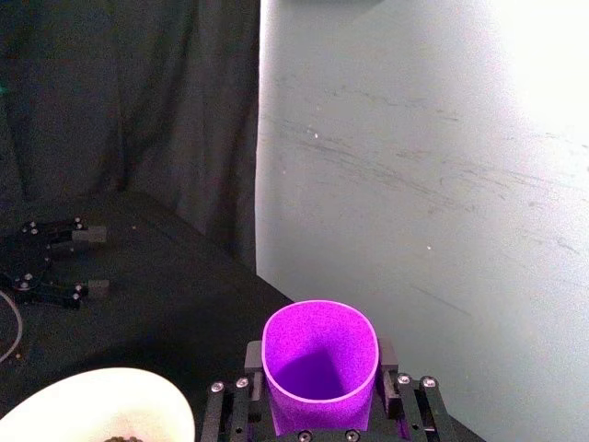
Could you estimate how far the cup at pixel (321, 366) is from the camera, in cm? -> 17.2 centimeters
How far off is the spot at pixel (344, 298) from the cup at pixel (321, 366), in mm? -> 714 millimeters
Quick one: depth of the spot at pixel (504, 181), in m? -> 0.571 meters
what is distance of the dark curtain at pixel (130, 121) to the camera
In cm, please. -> 79.5 centimeters
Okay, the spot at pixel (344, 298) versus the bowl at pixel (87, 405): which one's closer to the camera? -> the bowl at pixel (87, 405)
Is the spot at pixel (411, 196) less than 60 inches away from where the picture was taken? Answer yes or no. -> yes
